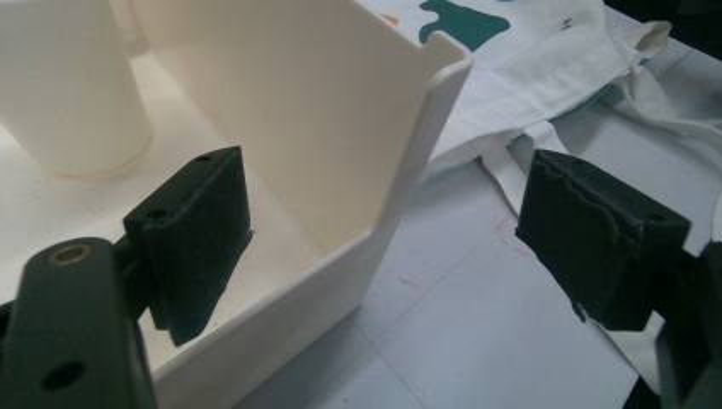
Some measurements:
Check: the point at (x=499, y=374) nearer than 8cm to camera? Answer yes or no.
No.
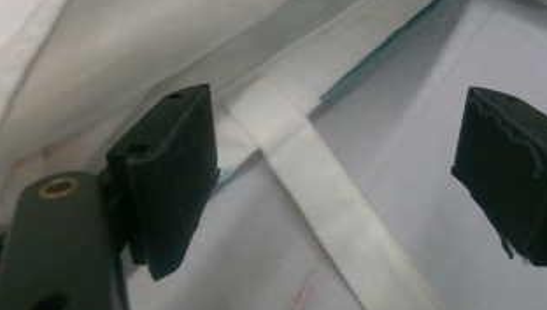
Check: the point at (x=270, y=151) nearer than 10cm to camera? Answer yes or no.
No.
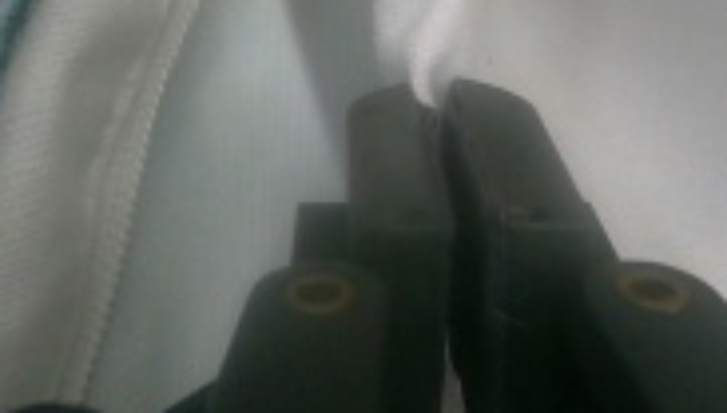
Check: the point at (x=427, y=73) nearer than 30cm to camera? Answer yes or no.
Yes.
